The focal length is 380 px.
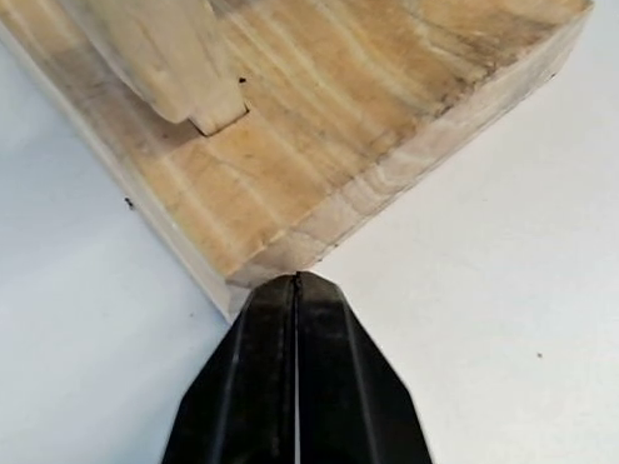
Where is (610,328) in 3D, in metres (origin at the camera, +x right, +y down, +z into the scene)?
(0.079, 0.025, 0.099)

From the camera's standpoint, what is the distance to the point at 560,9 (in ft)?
0.401

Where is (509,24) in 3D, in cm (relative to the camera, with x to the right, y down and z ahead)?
(6.2, -6.4, 12.1)

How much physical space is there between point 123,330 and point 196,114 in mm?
61

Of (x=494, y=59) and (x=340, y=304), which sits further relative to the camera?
(x=494, y=59)

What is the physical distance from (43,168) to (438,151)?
0.130m

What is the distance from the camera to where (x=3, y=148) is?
134mm

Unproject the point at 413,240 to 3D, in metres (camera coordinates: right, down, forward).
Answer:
(0.031, 0.003, 0.113)

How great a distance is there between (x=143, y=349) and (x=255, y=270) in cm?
4.0

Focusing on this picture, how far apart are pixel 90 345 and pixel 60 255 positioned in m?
0.031

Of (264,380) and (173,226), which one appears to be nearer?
(264,380)

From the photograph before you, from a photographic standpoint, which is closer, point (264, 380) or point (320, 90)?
point (264, 380)

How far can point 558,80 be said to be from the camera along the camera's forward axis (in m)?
0.141

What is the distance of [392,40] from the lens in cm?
11.9

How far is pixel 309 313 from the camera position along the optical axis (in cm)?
7.3

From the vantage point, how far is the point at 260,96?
0.110 m

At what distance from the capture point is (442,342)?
99 mm

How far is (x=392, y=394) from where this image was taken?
0.059m

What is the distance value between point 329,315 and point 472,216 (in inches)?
2.60

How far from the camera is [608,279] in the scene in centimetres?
10.5
